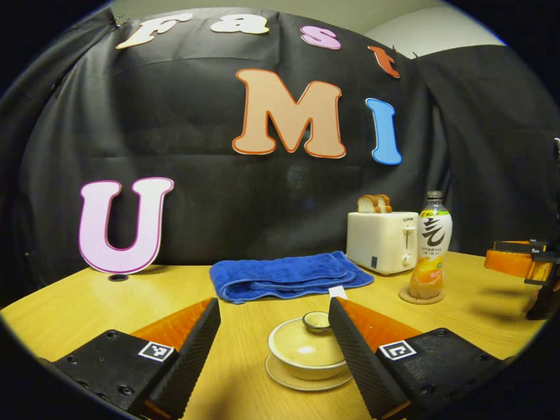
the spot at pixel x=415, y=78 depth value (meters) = 0.802
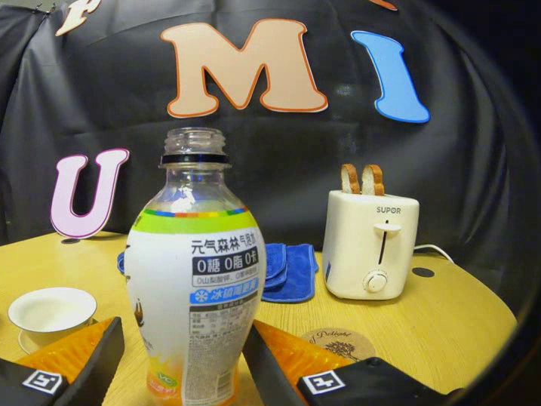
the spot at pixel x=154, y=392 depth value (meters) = 0.093
